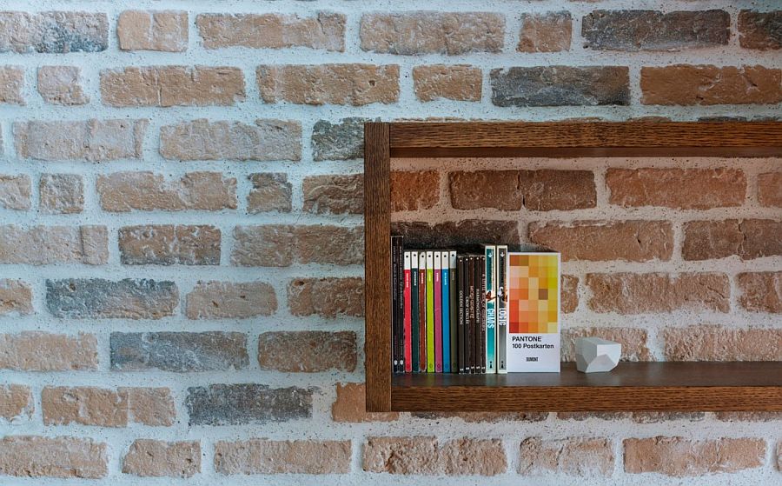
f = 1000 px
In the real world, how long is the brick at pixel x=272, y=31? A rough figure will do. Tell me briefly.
The physical length of the brick at pixel x=272, y=31 comes to roughly 0.2 m.
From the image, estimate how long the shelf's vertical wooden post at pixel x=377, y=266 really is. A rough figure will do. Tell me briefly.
The length of the shelf's vertical wooden post at pixel x=377, y=266 is about 0.4 m.
